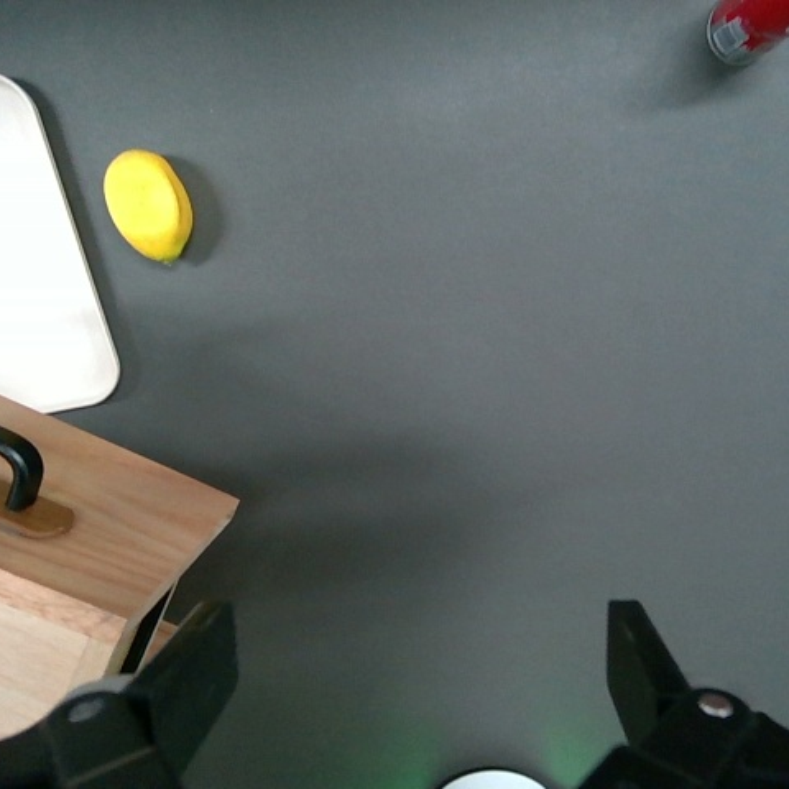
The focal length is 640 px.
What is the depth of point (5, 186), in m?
0.507
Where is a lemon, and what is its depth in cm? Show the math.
Pixel: (148, 206)
Edges: (117, 226), (182, 184)
Apparent size = sqrt((182 - 117)^2 + (226 - 184)^2) = 77 px
Actual size: about 5.8 cm
Distance = focal length * actual size / apparent size = 640 * 5.8 / 77 = 48.2 cm
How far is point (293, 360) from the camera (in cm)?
54.8
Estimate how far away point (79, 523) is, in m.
0.303
